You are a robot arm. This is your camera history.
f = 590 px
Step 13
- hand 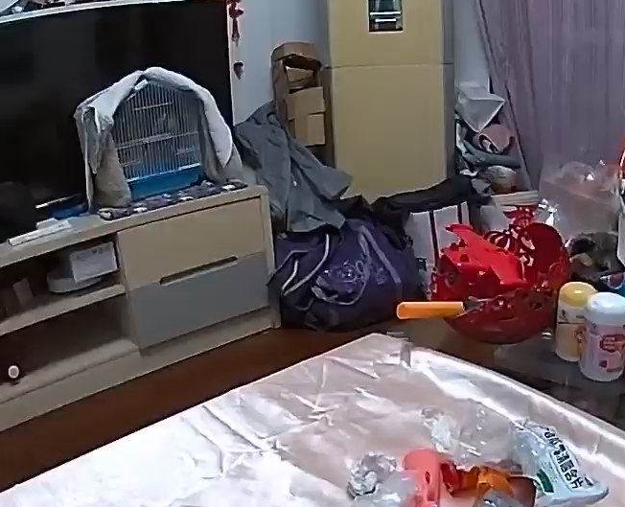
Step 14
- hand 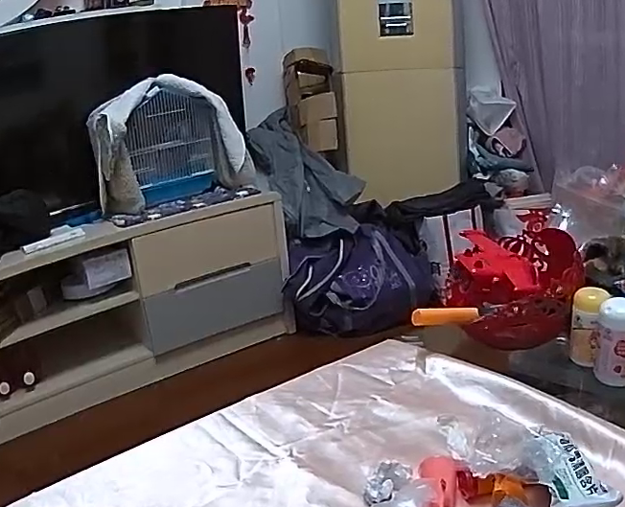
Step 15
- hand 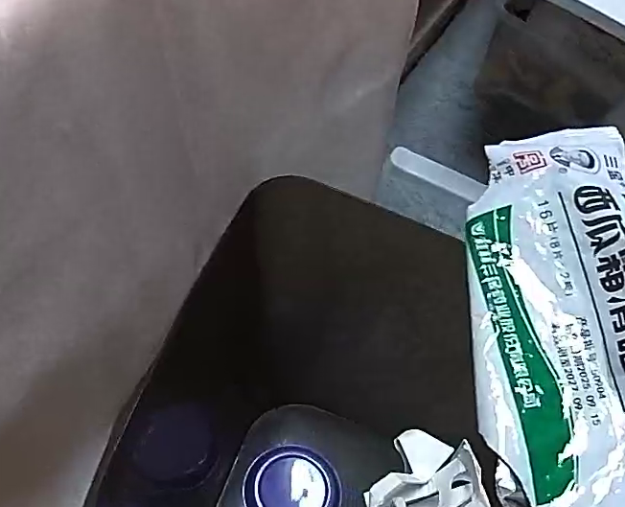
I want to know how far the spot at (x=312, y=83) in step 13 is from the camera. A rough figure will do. 2.2 meters
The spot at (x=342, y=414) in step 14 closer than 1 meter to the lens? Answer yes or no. yes
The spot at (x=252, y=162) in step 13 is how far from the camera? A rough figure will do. 2.1 meters
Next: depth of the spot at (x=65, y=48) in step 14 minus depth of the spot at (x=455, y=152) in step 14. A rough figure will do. -0.3 meters
